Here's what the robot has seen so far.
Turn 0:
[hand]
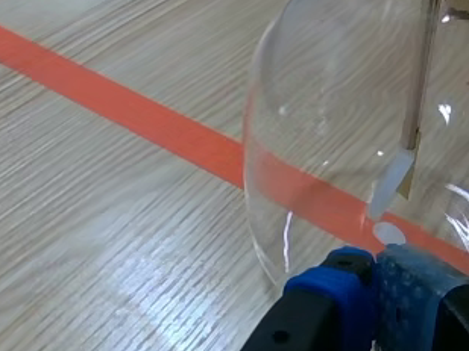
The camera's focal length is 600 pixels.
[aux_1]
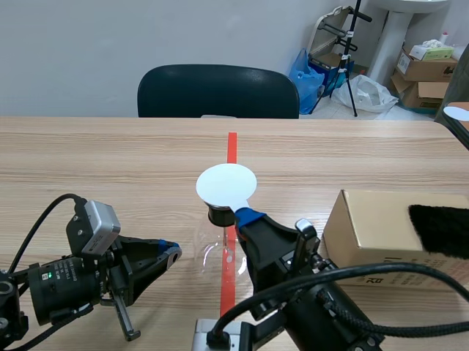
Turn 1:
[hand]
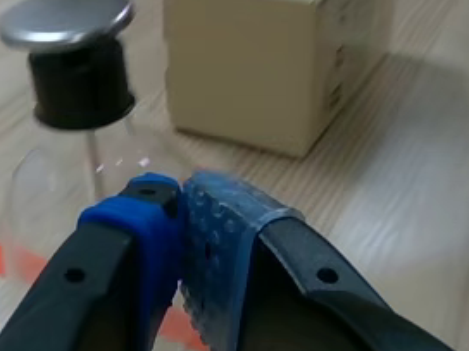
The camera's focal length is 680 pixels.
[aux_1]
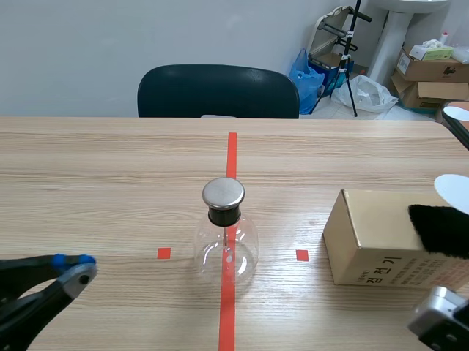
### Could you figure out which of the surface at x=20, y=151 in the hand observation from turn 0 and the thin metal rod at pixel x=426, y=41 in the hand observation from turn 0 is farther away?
surface at x=20, y=151 in the hand observation from turn 0

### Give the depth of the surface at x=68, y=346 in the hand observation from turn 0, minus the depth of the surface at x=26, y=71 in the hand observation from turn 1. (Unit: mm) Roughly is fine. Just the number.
-355

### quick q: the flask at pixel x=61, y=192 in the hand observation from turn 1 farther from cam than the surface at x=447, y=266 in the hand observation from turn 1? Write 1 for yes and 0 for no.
0

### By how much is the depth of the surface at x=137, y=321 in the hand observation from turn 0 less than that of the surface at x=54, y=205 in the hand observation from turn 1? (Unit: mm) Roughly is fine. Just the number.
71

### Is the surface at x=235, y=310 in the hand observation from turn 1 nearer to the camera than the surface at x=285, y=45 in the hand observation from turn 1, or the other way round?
surface at x=235, y=310 in the hand observation from turn 1

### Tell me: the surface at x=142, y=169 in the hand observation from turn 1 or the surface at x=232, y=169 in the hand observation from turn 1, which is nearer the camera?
surface at x=142, y=169 in the hand observation from turn 1

